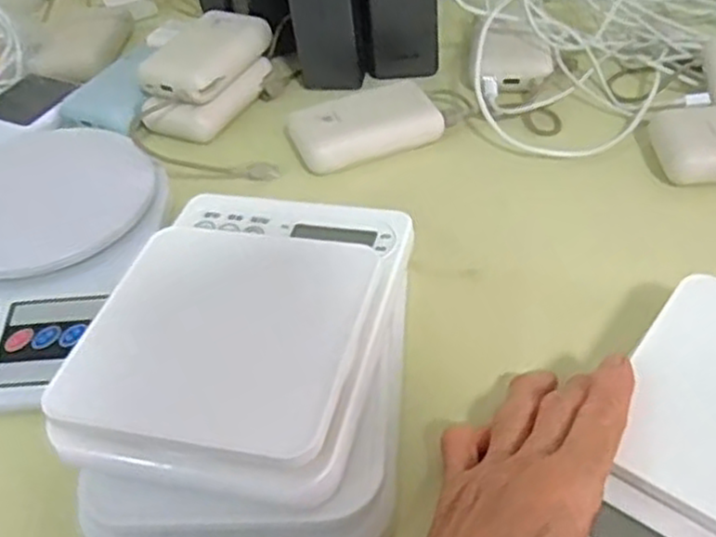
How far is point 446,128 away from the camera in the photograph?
540 millimetres

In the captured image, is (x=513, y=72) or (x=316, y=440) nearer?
(x=316, y=440)

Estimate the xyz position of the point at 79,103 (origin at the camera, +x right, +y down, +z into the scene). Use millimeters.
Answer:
(-220, -130, 593)

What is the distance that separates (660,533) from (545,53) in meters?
0.387

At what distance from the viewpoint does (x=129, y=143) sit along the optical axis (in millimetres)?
513

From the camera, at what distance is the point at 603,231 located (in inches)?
18.12

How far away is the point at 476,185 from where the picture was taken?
0.500 meters

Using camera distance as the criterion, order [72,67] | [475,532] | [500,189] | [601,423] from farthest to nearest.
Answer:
[72,67]
[500,189]
[601,423]
[475,532]

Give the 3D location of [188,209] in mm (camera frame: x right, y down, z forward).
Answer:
(-99, -34, 436)

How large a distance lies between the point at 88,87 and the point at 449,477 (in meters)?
0.441

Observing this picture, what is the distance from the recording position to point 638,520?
12.13 inches

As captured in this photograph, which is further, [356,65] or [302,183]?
[356,65]

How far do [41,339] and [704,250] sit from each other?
1.266ft

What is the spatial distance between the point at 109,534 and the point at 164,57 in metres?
0.360

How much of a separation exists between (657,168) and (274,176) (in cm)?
26.0

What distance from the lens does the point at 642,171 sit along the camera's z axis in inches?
19.43

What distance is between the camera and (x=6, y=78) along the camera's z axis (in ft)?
2.079

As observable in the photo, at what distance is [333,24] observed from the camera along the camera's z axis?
56.5 cm

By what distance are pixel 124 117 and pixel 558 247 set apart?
0.339 metres

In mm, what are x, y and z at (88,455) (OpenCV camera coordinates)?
(-115, 80, 320)

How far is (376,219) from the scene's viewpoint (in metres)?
0.409

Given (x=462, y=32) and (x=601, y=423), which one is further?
(x=462, y=32)

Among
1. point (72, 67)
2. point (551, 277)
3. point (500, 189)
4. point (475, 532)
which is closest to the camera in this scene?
point (475, 532)
